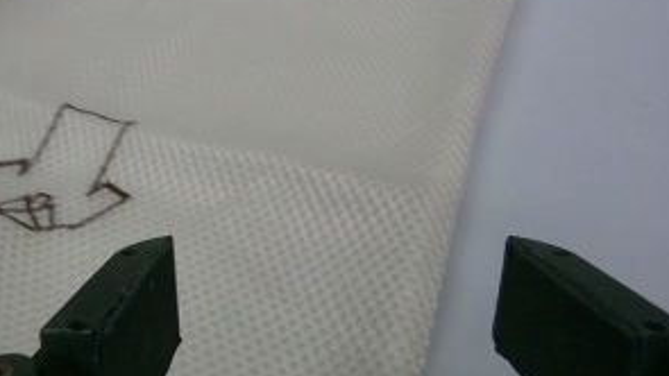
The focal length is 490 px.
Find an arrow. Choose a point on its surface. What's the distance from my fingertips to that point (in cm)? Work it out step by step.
Where the fingertips would meet: at (333, 266), depth ≈ 11.2 cm
Arrow: at (57, 171), depth ≈ 19.6 cm
Forward = object depth − fingertip depth = 19.6 − 11.2 = 8.4 cm
Right of the fingertips ≈ -10.3 cm
Down from the fingertips ≈ -3.3 cm
Straight-line distance = √(forward² + right² + down²) = √(8.4² + (-10.3)² + (-3.3)²) = 13.7 cm
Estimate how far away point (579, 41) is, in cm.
23.6
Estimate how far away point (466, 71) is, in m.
0.221
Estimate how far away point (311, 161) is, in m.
0.191
